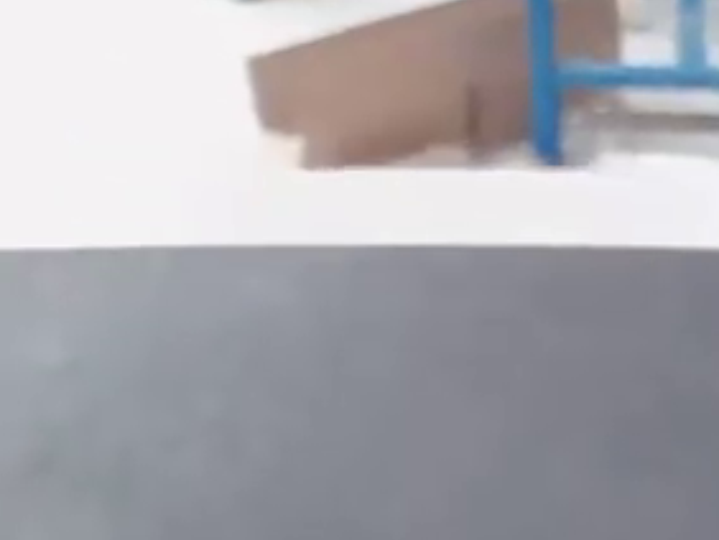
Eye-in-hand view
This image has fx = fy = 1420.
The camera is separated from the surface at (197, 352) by 85.2 centimetres.
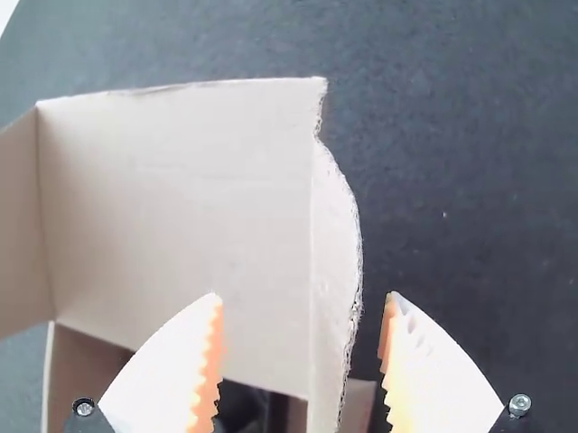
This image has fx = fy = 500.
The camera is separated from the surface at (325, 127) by 32.3 centimetres.
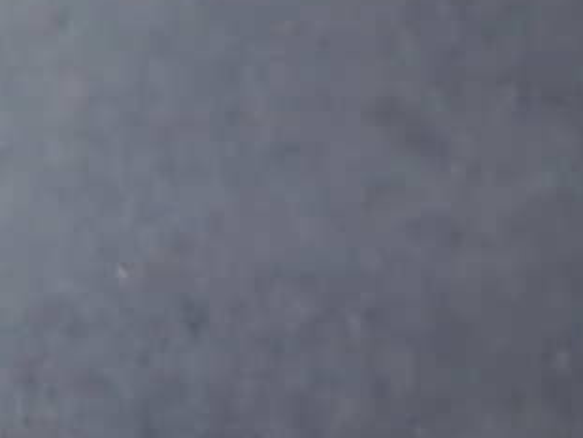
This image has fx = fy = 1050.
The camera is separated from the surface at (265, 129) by 39.7 centimetres.
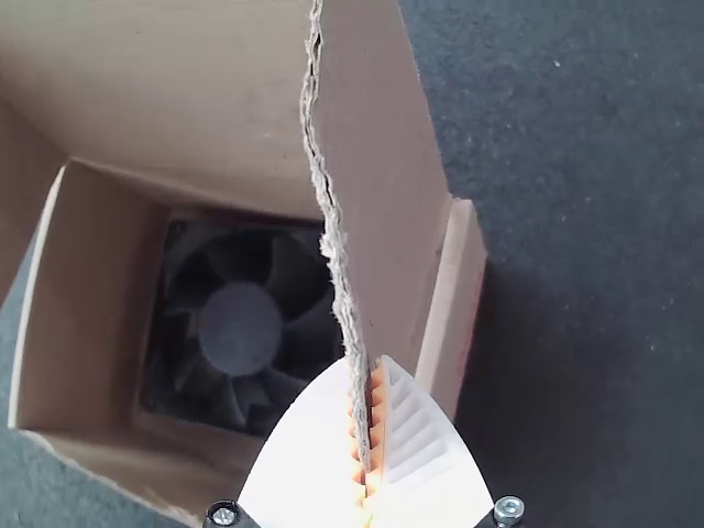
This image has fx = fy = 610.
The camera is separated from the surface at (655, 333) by 23.9 centimetres.
